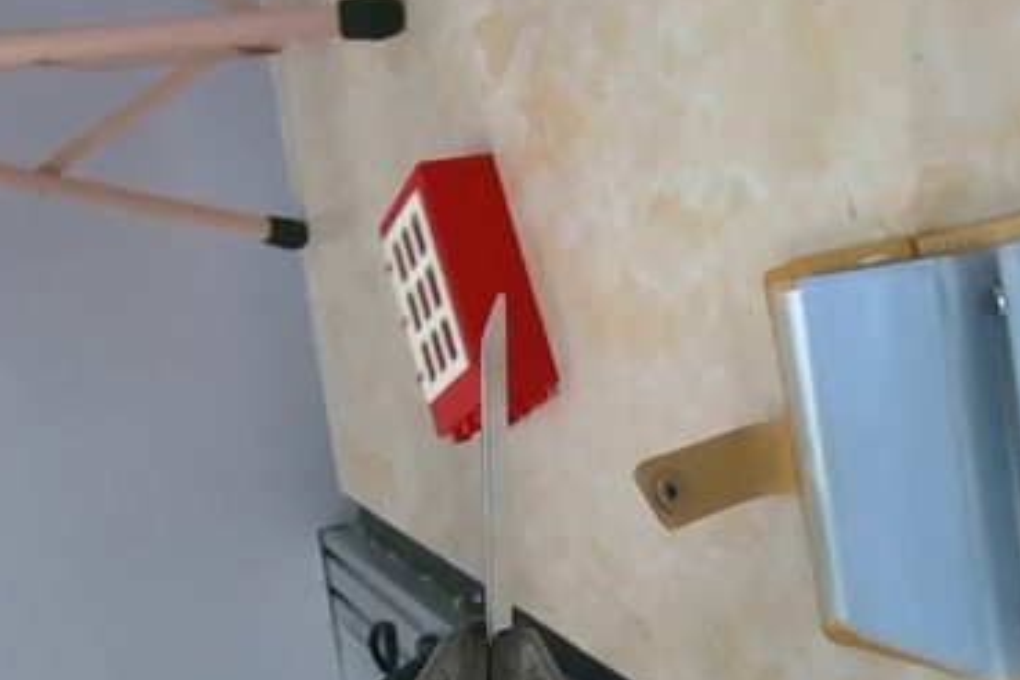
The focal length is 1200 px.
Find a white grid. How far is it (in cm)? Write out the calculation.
Location: (416, 269)
Edge pixels: (401, 209), (446, 389)
Size in pixels = sqrt((446 - 401)**2 + (389 - 209)**2) = 186 px
Physical size ~ 7.5 cm
Depth = focal length * physical size / size in pixels = 1200 * 7.5 / 186 = 48.4 cm
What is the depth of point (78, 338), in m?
0.755
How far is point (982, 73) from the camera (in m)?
0.248
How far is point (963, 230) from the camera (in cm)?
25.7
